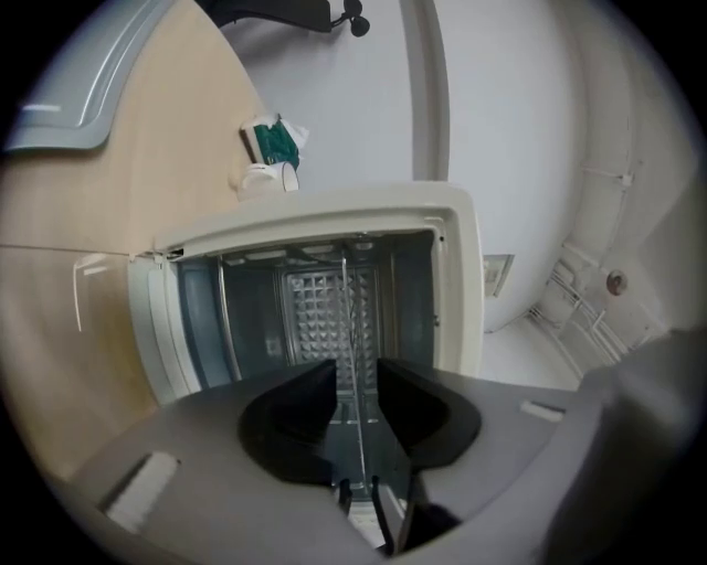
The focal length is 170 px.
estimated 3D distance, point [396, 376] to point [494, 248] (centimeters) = 137.5
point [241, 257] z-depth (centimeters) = 12.5
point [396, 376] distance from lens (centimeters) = 7.6
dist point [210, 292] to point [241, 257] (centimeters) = 6.2
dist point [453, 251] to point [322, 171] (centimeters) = 100.1
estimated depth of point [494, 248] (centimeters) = 99.6
